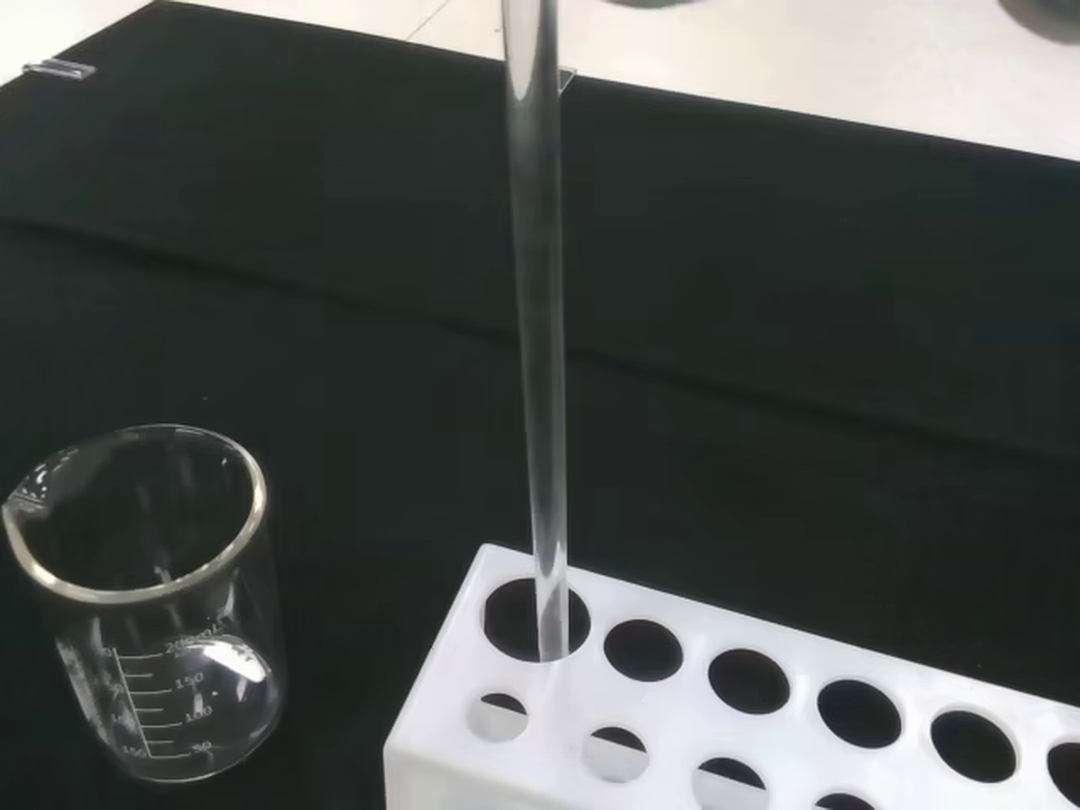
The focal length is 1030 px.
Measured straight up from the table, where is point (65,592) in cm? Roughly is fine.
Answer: Measured up from the table, point (65,592) is at 9 cm.
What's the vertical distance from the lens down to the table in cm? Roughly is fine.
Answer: The camera is 31 cm above the table.
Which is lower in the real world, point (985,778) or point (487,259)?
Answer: Of point (985,778) and point (487,259), point (487,259) is lower.
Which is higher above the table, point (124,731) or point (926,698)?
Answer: The one that's higher is point (926,698).
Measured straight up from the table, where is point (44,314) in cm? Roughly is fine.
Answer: Measured up from the table, point (44,314) is at 0 cm.
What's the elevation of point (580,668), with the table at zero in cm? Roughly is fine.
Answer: Relative to the table, the height of point (580,668) is 9 cm.
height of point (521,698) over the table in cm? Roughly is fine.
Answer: Measured up from the table, point (521,698) is at 9 cm.
